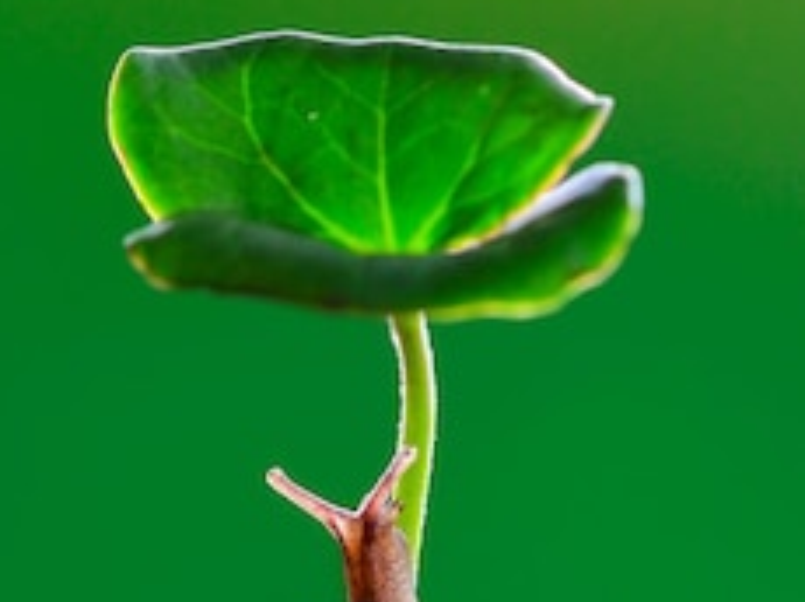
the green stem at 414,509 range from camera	15 cm
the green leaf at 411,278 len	2 cm
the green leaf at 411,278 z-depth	12 cm
